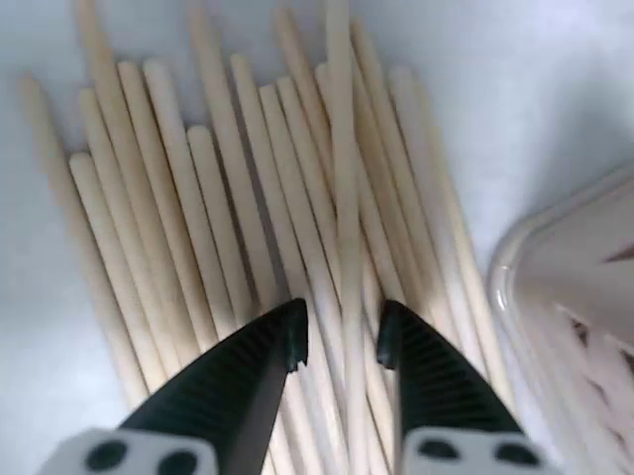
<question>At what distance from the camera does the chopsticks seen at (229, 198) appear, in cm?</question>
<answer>11.8 cm</answer>
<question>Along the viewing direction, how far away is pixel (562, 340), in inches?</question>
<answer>4.4 in</answer>
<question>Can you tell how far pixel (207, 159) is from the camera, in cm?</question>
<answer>11.3 cm</answer>
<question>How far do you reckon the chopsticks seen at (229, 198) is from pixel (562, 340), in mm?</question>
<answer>92 mm</answer>
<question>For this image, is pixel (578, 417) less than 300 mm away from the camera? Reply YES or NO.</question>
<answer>YES</answer>
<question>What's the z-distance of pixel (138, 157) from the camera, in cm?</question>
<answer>11.1 cm</answer>
